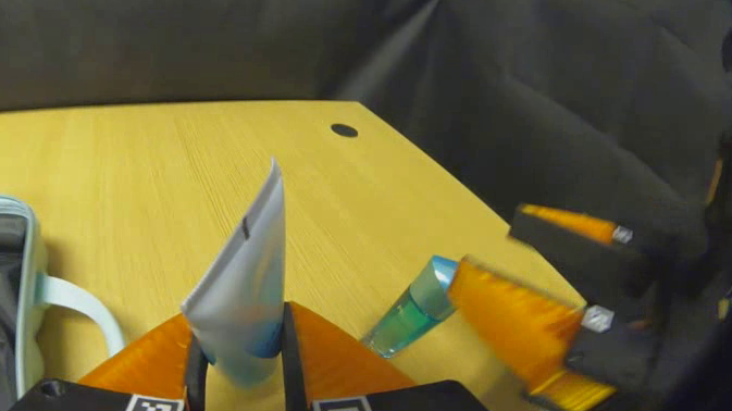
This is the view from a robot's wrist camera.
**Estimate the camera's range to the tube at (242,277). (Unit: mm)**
approximately 87mm

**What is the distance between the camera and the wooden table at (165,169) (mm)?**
approximately 390mm

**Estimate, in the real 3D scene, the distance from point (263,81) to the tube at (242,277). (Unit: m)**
approximately 0.628m

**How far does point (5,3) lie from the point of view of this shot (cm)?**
approximately 20.2cm

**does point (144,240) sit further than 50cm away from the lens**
no

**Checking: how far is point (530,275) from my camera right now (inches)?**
approximately 18.7in

